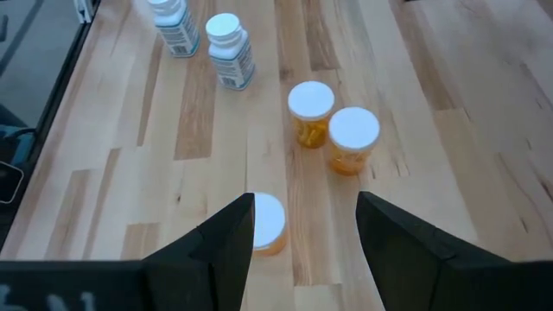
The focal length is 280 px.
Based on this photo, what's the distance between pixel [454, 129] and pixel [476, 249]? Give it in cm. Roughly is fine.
~30cm

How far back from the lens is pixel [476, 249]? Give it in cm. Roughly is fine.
~6cm

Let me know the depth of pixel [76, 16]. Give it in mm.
~504mm

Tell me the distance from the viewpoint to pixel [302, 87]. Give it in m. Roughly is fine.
~0.28m

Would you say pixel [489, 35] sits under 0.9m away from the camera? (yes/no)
yes

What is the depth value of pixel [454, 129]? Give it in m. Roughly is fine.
~0.32m

